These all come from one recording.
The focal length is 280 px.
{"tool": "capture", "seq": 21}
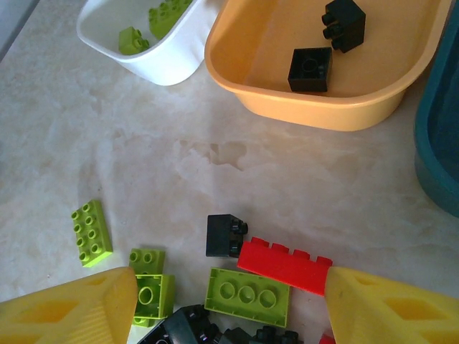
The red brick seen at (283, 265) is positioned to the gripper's right.
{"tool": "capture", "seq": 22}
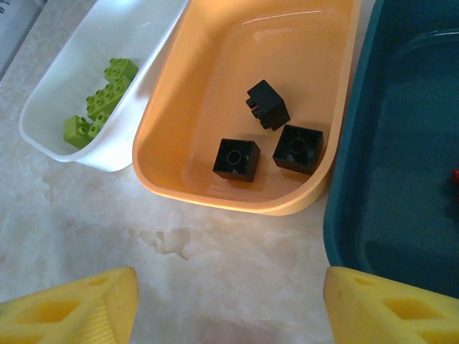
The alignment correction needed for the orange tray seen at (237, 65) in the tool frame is 0.01 meters to the right and 0.05 meters up.
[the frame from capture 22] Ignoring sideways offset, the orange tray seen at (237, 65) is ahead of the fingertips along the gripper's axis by 0.26 meters.
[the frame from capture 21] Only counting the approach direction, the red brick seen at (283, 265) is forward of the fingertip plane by 0.07 meters.
